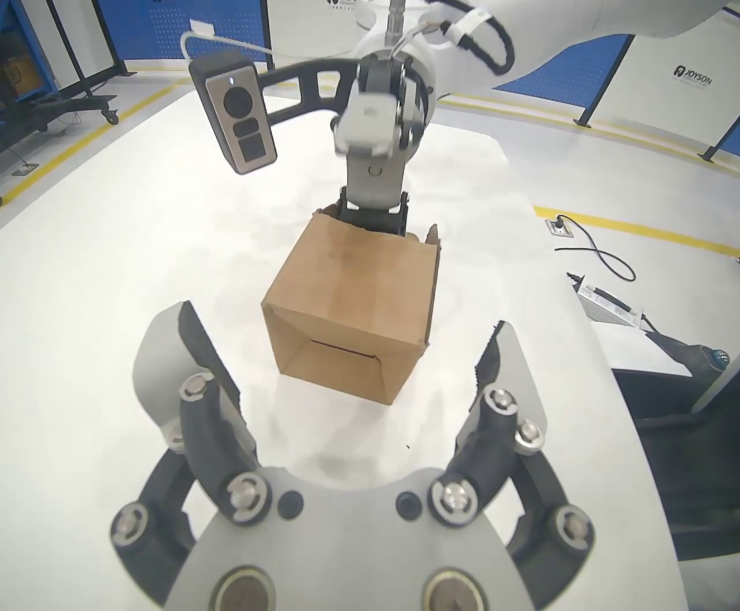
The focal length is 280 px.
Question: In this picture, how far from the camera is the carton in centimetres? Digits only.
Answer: 14.4

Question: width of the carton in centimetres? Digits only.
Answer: 8.4

